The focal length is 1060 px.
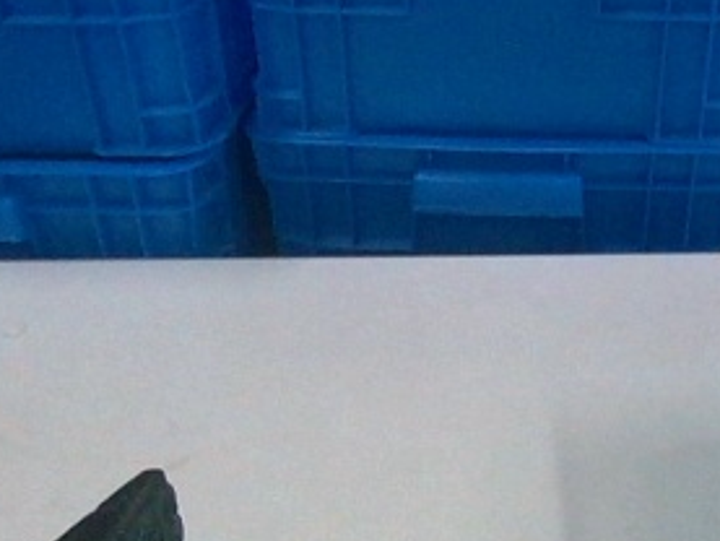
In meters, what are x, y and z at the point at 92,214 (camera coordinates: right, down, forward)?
(-0.151, -0.032, 0.633)

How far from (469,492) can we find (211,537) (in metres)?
0.106

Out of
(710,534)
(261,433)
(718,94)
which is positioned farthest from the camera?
(718,94)

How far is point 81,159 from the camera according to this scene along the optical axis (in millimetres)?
623

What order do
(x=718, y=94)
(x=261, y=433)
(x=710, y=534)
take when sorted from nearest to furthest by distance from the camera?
(x=710, y=534), (x=261, y=433), (x=718, y=94)

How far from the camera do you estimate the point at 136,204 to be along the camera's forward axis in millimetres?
624

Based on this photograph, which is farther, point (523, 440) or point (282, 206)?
point (282, 206)

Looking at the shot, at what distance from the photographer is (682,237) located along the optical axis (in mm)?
636

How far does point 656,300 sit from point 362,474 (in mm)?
196

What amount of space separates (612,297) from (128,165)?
0.280 m

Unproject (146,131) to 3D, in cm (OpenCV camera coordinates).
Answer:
(-11.6, -7.7, 60.7)

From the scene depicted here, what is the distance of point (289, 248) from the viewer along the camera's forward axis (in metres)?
0.691

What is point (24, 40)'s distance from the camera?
589 mm

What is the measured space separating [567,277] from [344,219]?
0.156 m

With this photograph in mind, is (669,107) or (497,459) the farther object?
(669,107)

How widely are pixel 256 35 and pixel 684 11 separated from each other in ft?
0.801

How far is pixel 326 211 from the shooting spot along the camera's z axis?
0.669 metres

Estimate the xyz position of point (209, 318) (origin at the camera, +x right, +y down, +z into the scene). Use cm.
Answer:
(-7.8, 2.6, 57.7)

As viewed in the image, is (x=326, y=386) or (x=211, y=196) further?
(x=211, y=196)

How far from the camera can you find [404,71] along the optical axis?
61.0 centimetres

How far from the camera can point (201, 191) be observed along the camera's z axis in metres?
0.626

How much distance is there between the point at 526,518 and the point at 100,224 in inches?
12.79

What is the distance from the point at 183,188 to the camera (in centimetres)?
61.8
